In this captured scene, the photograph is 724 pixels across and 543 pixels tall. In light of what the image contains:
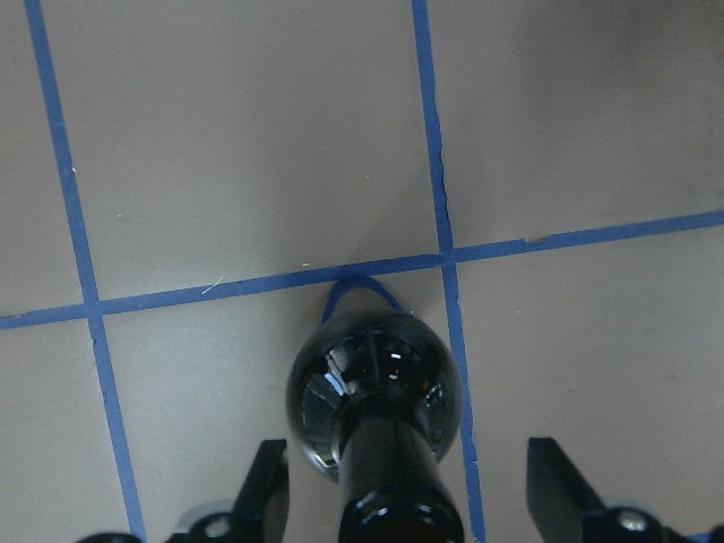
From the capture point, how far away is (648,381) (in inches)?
14.80

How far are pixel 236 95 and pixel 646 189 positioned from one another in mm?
284

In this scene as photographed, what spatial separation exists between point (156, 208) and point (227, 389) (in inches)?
5.19

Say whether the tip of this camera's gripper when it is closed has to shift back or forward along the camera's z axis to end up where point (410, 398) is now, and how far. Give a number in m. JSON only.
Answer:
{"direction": "forward", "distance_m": 0.033}

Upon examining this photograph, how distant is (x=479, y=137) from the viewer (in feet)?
1.151

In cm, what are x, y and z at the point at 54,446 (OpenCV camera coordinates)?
(-21.7, 12.2, 36.2)

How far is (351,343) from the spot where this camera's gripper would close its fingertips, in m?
0.057

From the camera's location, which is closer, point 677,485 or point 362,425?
point 362,425

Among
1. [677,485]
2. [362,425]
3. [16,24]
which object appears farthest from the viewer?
[677,485]

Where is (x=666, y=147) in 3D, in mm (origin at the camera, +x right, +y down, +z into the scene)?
(205, -84, 357)

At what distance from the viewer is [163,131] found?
1.120 feet

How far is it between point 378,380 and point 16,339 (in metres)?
0.288

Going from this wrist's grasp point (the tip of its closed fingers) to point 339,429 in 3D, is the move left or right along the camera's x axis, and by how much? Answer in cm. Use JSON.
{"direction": "left", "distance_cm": 2.1}

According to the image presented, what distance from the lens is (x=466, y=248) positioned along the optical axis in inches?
14.13

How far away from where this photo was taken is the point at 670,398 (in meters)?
0.378

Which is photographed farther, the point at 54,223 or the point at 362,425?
the point at 54,223

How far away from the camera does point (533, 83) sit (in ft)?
1.143

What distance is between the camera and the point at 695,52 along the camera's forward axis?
13.81 inches

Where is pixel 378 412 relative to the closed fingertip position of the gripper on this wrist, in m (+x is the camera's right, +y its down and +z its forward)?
(-0.008, -0.010, 0.017)

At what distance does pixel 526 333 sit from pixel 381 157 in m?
0.158

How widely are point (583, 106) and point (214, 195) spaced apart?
254 mm

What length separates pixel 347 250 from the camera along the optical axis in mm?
355

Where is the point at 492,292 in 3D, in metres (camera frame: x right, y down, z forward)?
(0.087, 0.015, 0.363)

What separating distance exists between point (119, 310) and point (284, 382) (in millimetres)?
122

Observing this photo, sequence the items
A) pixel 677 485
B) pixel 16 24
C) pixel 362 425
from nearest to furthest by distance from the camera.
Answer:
pixel 362 425 < pixel 16 24 < pixel 677 485

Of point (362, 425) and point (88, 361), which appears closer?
point (362, 425)

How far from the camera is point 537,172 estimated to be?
0.355 m
